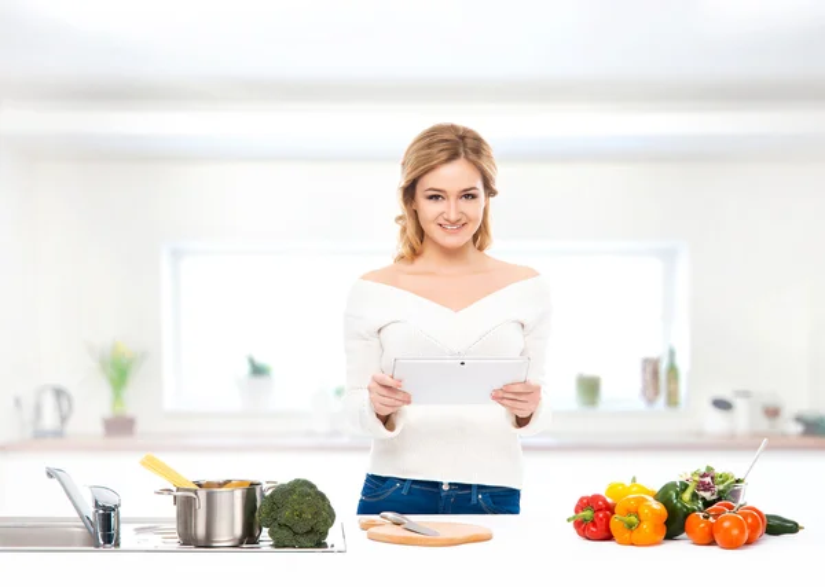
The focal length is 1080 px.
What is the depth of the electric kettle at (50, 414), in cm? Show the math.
Edge pixels: (52, 384), (52, 437)
True size ≈ 26.2 cm
Apparent size = 437 - 384 = 53 px
Depth = focal length × true size / apparent size = 1080 × 26.2 / 53 = 533.9 cm
